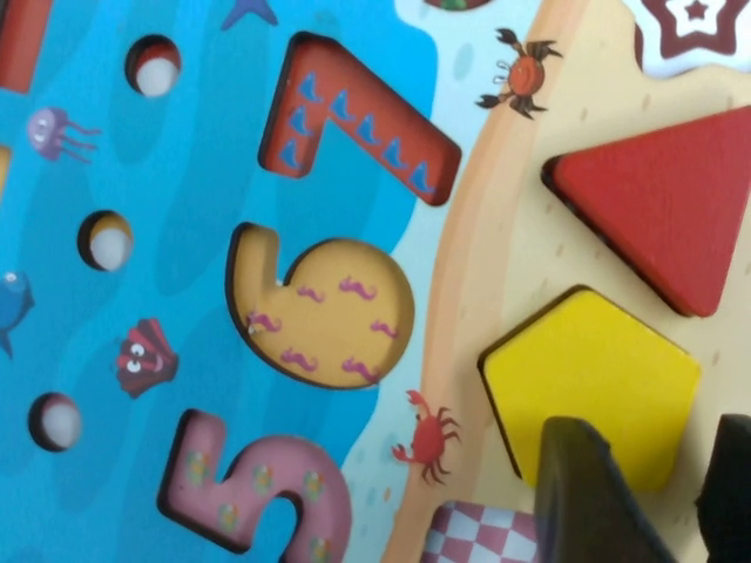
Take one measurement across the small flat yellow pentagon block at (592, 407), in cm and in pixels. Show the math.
True size: about 3.6 cm
Edges: (496, 343), (674, 463)
Size in pixels = sqrt((674 - 496)^2 + (463 - 343)^2) = 215 px
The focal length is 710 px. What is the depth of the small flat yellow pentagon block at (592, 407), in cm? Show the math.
Depth = focal length * true size / size in pixels = 710 * 3.6 / 215 = 11.9 cm
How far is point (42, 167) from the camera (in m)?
0.15
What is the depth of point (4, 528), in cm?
15.1
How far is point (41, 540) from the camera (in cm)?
14.9
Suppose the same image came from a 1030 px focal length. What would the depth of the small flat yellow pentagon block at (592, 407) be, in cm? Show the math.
Depth = focal length * true size / size in pixels = 1030 * 3.6 / 215 = 17.2 cm
